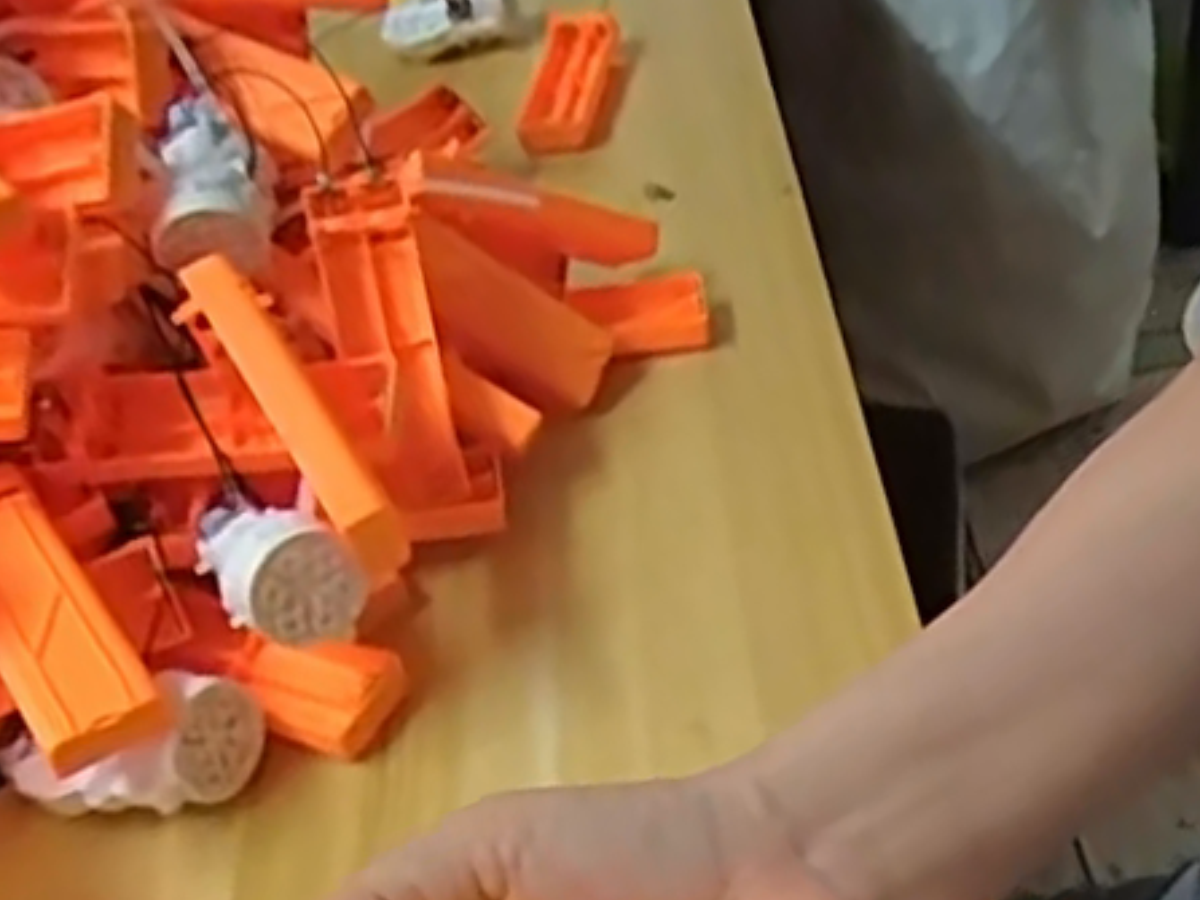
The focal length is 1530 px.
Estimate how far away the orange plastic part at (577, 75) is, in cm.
75.1
